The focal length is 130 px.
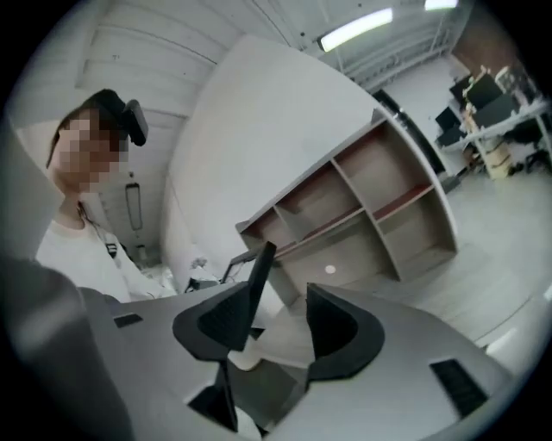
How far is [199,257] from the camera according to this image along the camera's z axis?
1494mm

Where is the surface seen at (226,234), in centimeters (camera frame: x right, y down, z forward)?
(-44.6, 14.4, 111.0)

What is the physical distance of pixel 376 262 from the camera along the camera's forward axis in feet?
1.737

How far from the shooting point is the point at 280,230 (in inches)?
30.38

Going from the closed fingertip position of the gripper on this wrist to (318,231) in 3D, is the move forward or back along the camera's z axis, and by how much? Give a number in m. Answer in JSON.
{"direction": "forward", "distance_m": 0.488}

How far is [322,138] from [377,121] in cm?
26.9

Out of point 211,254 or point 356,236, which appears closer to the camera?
point 356,236

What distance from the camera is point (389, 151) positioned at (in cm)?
41.2

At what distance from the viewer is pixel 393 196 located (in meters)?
0.446

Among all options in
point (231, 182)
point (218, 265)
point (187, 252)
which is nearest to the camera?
point (231, 182)

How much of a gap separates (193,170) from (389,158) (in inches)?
65.02

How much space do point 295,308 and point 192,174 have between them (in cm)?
160.5

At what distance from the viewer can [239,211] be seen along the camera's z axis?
969mm

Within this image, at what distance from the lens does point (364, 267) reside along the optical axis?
22.36 inches

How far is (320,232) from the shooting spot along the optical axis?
0.547 meters

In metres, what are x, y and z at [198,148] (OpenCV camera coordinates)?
(-0.813, -0.735, 1.149)

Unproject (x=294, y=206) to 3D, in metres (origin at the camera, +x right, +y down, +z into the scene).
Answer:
(0.098, -0.068, 0.706)

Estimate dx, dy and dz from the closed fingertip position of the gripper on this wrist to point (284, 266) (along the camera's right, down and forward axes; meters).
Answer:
(0.057, 0.262, 0.717)

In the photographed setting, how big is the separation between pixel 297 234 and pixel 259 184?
420 millimetres

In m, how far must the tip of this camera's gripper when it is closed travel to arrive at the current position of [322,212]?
0.586

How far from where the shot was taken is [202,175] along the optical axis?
117.1 cm

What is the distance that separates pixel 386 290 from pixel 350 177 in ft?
1.692

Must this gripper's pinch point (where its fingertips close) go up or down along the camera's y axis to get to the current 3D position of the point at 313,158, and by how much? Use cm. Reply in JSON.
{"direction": "up", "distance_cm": 35.8}

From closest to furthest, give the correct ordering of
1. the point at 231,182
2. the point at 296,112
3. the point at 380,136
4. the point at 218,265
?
1. the point at 380,136
2. the point at 296,112
3. the point at 231,182
4. the point at 218,265

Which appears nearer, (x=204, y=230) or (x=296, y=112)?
(x=296, y=112)

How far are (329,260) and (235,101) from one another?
4.337ft

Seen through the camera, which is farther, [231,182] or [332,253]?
[231,182]
